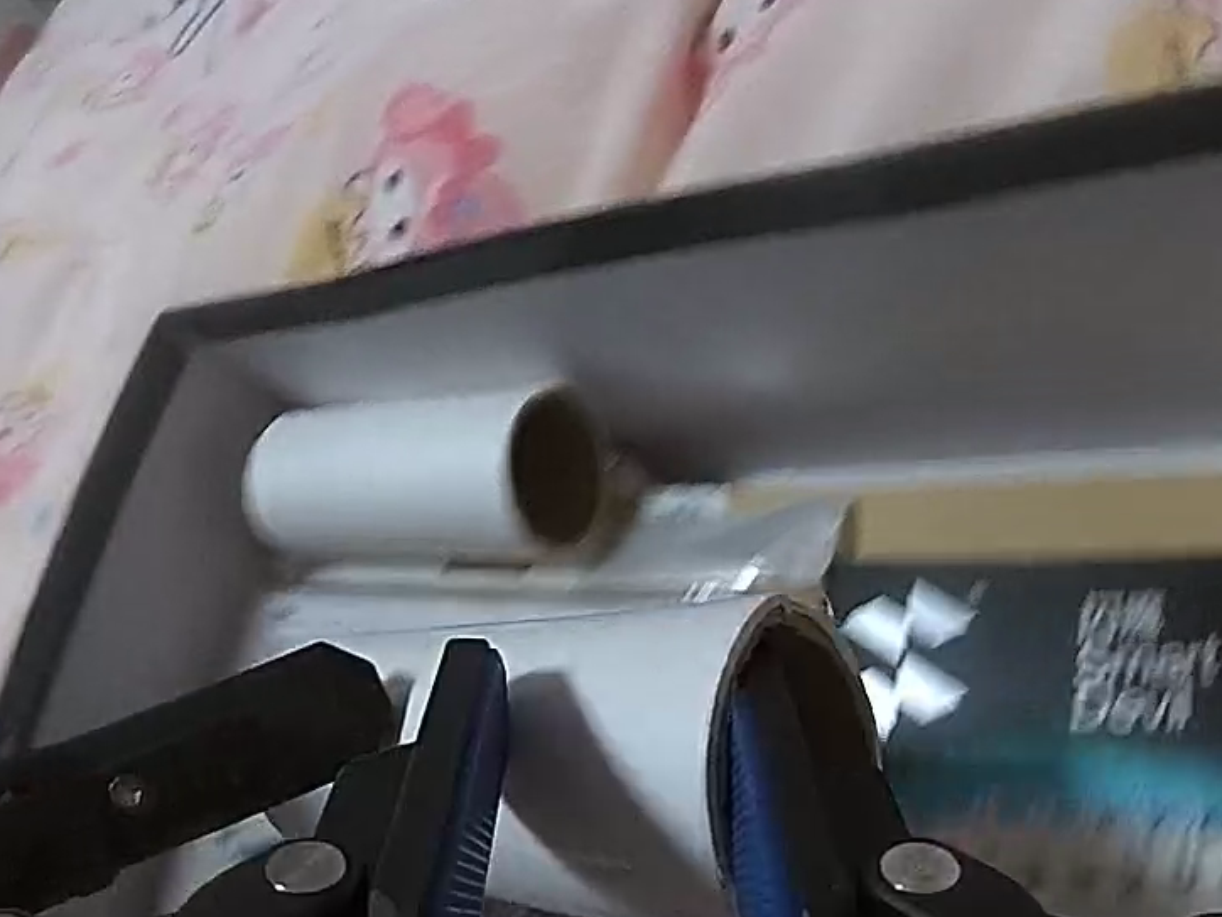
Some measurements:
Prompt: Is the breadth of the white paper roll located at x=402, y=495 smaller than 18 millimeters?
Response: no

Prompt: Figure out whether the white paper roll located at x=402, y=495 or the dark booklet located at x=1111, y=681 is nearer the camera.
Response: the dark booklet

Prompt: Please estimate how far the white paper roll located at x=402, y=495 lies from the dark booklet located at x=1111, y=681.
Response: 0.171 meters

